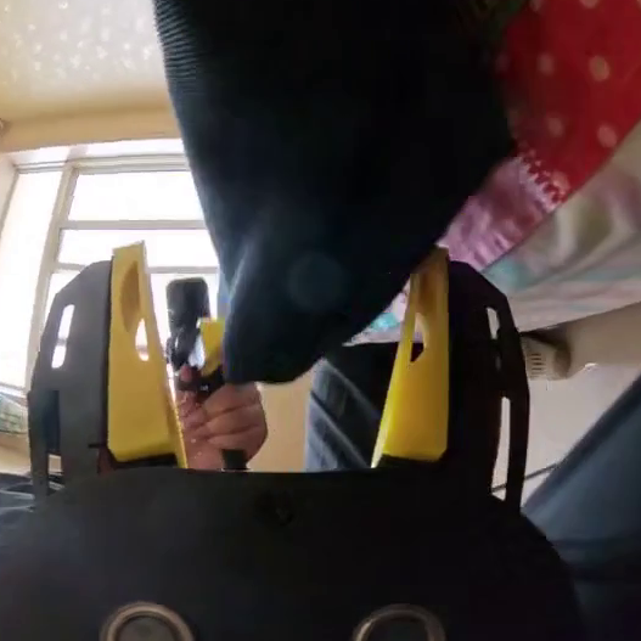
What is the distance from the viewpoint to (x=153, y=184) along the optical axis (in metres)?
2.03

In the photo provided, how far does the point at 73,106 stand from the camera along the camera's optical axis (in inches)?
64.94

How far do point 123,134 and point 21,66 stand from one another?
877 millimetres

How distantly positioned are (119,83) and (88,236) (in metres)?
1.09

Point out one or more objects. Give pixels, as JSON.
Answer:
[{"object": "black long sleeve", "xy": [322, 89]}, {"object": "window", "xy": [91, 235]}]

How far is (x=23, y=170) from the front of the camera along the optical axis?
1.92 m

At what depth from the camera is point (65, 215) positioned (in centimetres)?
195.2

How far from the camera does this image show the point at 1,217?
1871 millimetres

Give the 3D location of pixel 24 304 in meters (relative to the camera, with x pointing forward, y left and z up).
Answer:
(1.884, 2.116, 0.004)

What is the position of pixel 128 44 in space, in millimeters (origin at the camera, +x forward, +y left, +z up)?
(1271, 1061, 1505)

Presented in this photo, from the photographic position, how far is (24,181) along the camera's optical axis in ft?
6.32

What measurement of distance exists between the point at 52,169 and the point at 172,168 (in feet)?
3.60

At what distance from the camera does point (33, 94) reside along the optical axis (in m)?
1.43

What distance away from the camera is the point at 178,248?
1.99 metres

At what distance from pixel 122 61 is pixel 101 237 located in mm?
1190
